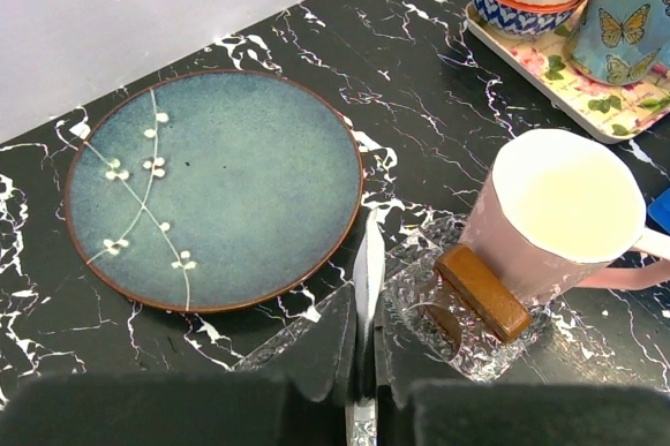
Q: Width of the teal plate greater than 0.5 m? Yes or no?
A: No.
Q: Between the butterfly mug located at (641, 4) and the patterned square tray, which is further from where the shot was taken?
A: It's the patterned square tray.
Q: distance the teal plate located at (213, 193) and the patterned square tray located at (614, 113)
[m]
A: Roughly 0.370 m in a straight line.
